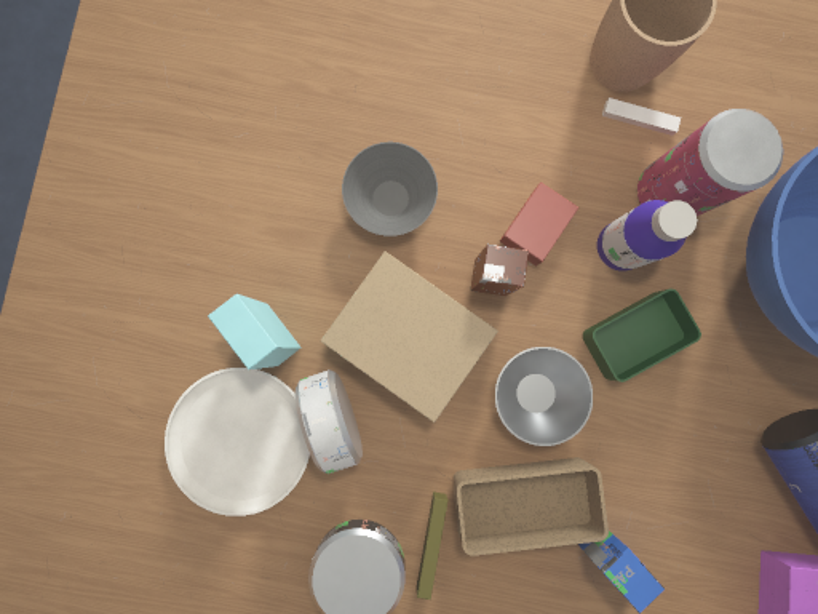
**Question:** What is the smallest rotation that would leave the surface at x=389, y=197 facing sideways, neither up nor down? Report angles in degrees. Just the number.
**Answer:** 90

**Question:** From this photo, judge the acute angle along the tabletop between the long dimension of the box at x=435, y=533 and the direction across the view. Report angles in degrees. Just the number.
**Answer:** 80

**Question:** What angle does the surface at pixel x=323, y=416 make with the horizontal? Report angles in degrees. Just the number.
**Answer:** 11

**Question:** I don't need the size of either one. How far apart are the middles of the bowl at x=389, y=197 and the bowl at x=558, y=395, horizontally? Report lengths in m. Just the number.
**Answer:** 0.235

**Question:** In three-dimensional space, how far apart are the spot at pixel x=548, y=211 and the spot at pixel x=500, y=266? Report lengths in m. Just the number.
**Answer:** 0.098

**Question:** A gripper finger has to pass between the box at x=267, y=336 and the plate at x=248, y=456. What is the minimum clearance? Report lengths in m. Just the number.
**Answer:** 0.009

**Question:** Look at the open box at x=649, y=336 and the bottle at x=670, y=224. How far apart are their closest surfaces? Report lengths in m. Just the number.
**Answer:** 0.030

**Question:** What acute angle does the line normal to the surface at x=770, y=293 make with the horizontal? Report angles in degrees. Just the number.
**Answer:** 10

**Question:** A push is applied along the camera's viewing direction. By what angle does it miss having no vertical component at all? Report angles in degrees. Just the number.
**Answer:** 86

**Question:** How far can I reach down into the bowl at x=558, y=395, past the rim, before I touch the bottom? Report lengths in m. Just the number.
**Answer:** 0.030

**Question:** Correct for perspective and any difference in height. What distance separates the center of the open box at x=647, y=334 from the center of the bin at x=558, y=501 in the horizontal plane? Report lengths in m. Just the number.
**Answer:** 0.189

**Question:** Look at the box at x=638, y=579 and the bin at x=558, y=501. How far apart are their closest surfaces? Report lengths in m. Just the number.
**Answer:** 0.006

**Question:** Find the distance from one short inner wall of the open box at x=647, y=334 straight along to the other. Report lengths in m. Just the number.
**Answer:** 0.087

